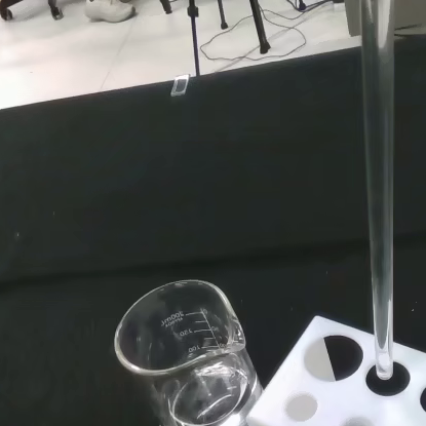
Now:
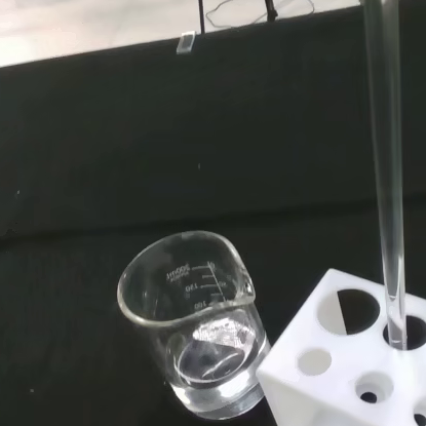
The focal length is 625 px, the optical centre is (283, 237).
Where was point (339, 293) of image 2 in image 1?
[325, 338]
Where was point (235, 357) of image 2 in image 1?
[228, 399]
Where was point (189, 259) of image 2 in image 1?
[182, 305]
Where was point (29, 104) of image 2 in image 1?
[28, 147]
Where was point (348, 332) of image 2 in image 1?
[335, 376]
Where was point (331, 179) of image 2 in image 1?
[319, 221]
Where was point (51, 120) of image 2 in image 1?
[50, 163]
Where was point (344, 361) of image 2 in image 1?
[330, 407]
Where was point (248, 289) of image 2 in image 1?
[239, 337]
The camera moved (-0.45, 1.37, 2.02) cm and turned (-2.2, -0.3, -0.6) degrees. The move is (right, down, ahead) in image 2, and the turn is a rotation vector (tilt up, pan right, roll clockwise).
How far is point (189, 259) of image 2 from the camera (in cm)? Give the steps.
Same point in image 1: (182, 305)
Lens distortion: small
Without the rotation = (182, 305) rotated by (2.2, 0.3, 0.6) degrees = (185, 280)
Disparity in y = 280 - 259 = 21 px
Pixels from centre = 280 - 237 = 43 px
Depth = (focal length · move down - pixels from centre · move ahead) / disparity = (625 · 1.37 - 43 · 2.02) / 21 = (856.25 - 86.86) / 21 = 769.39 / 21 = 36.6 cm
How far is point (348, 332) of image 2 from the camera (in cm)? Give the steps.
Same point in image 1: (335, 376)
Lens distortion: small
Without the rotation = (335, 376) rotated by (2.2, 0.3, 0.6) degrees = (337, 352)
Disparity in y = 352 - 332 = 20 px
Pixels from centre = 352 - 237 = 115 px
Depth = (focal length · move down - pixels from centre · move ahead) / disparity = (625 · 1.37 - 115 · 2.02) / 20 = (856.25 - 232.3) / 20 = 623.95 / 20 = 31.2 cm
